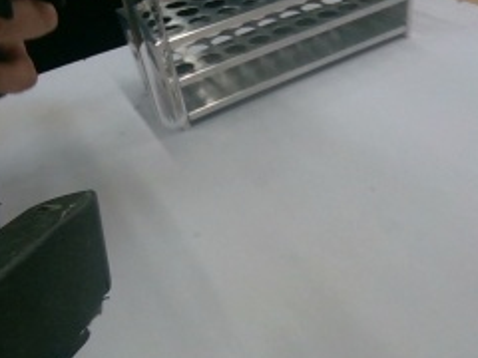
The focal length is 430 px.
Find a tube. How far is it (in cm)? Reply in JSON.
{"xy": [154, 58], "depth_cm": 32.2}
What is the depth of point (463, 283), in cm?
21.7
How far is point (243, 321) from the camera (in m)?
0.22
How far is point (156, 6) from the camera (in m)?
0.34
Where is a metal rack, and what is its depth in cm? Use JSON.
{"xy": [279, 30], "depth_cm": 35.7}
